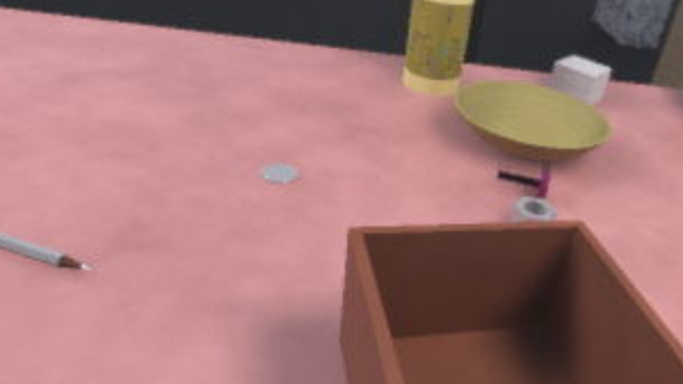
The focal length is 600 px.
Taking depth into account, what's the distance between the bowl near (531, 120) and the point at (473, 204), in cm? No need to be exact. ~16 cm
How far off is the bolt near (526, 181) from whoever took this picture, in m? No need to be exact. Around 0.41 m.
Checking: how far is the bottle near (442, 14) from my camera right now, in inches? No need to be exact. About 21 in from the camera.
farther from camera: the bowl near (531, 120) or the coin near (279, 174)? The bowl, by depth.
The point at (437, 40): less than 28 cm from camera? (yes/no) No
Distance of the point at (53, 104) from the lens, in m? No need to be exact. The camera is 0.49 m from the point at (53, 104).
